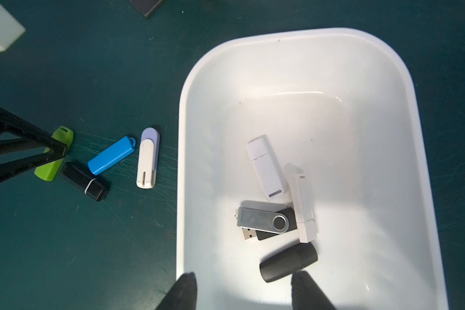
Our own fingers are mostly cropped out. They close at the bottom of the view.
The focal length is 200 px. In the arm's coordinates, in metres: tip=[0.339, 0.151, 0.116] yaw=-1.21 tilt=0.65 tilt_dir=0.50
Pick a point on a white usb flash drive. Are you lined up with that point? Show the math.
White usb flash drive: at (268, 174)
Where the gripper would land if lowered straight down: (250, 251)
Offset right in the image ≈ 0.018 m
Offset up in the image ≈ 0.070 m
Image right, in the arm's axes = (cos(yaw), sin(yaw)) = (cos(-1.21), sin(-1.21)) = (0.353, -0.936)
Image up, in the arm's axes = (-sin(yaw), cos(yaw)) = (0.936, 0.353)
Move = offset right × image right + offset up × image up = 0.018 × (0.353, -0.936) + 0.070 × (0.936, 0.353) = (0.072, 0.008) m
New position = tip + move = (0.339, 0.151) + (0.072, 0.008) = (0.411, 0.159) m
Length of the move = √(0.072² + 0.008²) = 0.072 m
Lined up (within 0.02 m)? 0.072 ≥ 0.02, so no
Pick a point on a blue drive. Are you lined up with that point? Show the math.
Blue drive: at (117, 151)
Where the gripper would land if lowered straight down: (250, 251)
Offset right in the image ≈ -0.145 m
Offset up in the image ≈ 0.094 m
Image right, in the arm's axes = (cos(yaw), sin(yaw)) = (cos(-1.21), sin(-1.21)) = (0.353, -0.936)
Image up, in the arm's axes = (-sin(yaw), cos(yaw)) = (0.936, 0.353)
Move = offset right × image right + offset up × image up = -0.145 × (0.353, -0.936) + 0.094 × (0.936, 0.353) = (0.037, 0.169) m
New position = tip + move = (0.339, 0.151) + (0.037, 0.169) = (0.376, 0.320) m
Length of the move = √(0.037² + 0.169²) = 0.173 m
Lined up (within 0.02 m)? 0.173 ≥ 0.02, so no
